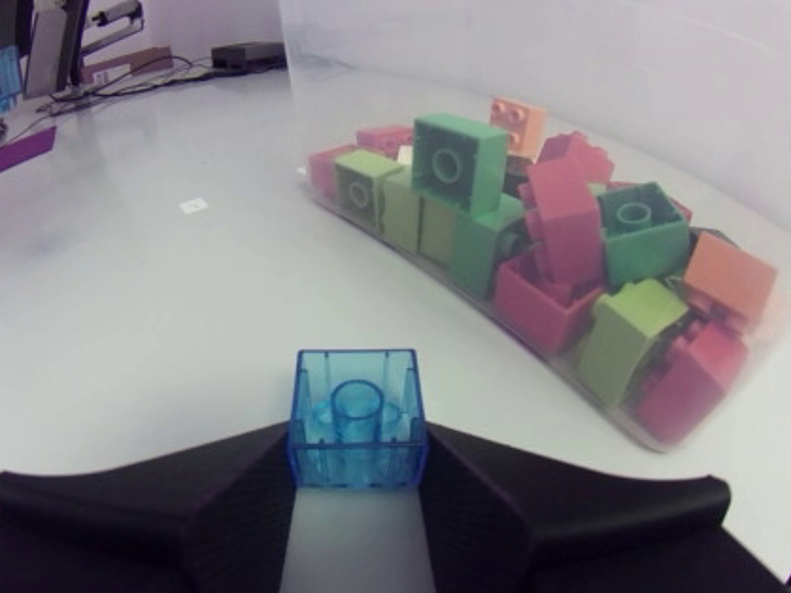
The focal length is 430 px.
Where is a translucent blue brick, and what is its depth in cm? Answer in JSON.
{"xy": [357, 427], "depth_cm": 10.5}
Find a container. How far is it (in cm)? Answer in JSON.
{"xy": [601, 153], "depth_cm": 8.9}
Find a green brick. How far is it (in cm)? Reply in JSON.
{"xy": [635, 312], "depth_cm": 10.0}
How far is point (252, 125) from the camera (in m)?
0.395
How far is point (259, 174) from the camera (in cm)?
27.9
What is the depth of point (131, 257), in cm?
19.8
